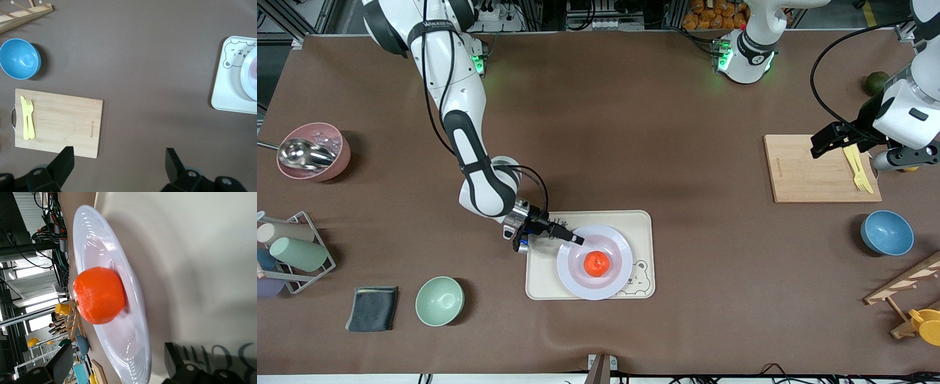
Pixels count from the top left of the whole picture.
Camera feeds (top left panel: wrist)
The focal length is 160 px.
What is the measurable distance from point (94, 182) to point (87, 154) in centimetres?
13.5

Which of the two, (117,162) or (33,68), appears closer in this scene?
(33,68)

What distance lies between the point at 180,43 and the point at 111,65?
0.259 meters

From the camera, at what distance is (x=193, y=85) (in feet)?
1.902

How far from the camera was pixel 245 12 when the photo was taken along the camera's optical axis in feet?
1.758

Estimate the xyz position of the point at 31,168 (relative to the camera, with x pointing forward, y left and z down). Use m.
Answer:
(0.641, 0.407, 0.296)

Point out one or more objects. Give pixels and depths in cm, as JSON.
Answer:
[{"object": "yellow fork", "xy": [30, 122], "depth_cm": 59.2}, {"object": "cutting board", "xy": [91, 129], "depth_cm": 59.9}]

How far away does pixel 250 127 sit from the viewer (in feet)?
1.974

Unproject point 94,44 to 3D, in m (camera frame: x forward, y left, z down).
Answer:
(0.559, 0.128, -0.194)

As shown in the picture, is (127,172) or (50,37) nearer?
(50,37)

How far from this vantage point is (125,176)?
2.106 ft

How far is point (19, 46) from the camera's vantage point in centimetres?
53.5

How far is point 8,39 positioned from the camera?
22.13 inches

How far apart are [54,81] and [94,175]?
0.417 m

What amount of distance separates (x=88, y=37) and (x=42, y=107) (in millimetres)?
312

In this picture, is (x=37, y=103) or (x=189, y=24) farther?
(x=37, y=103)

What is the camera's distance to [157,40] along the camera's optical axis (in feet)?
1.820

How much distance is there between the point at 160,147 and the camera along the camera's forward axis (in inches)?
24.41
